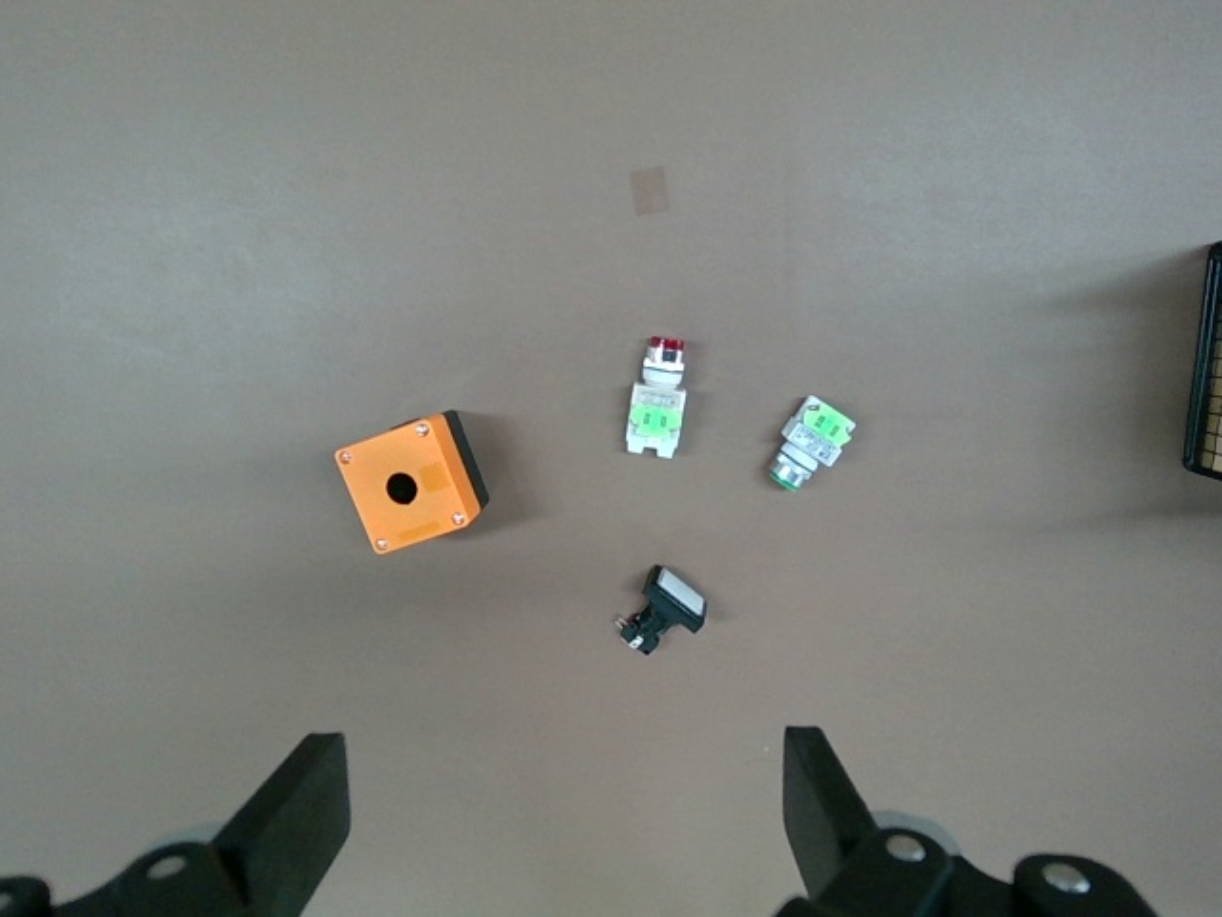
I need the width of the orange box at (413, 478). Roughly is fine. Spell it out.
Nine centimetres.
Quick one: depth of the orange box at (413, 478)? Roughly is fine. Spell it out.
Fifty centimetres.
